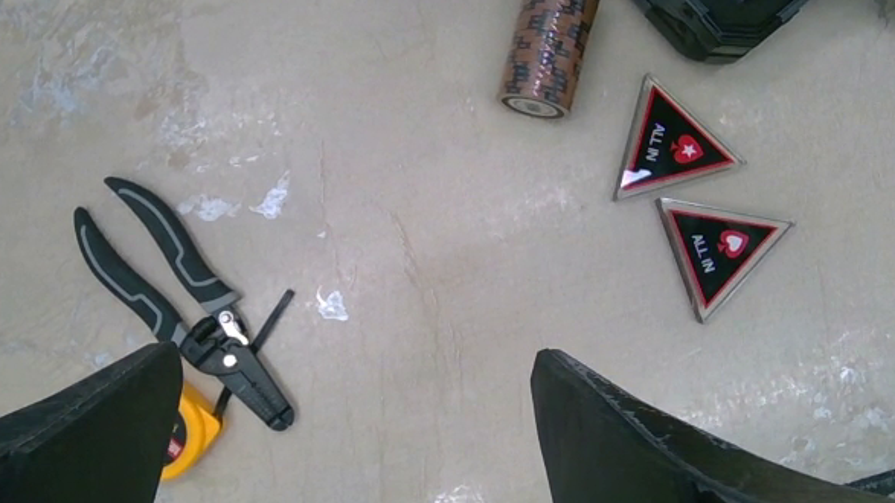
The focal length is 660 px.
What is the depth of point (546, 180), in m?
0.36
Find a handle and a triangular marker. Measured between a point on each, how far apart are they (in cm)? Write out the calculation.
Handle: at (215, 296), depth ~ 37.4 cm
Triangular marker: at (723, 240), depth ~ 34.7 cm
Difference across the image ~ 27.8 cm
Depth difference = 37.4 - 34.7 = 2.7 cm
Total distance = sqrt(difference across the image**2 + depth difference**2) = sqrt(27.8**2 + 2.7**2) = 27.9 cm
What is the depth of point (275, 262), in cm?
38.0
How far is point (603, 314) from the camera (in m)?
0.36
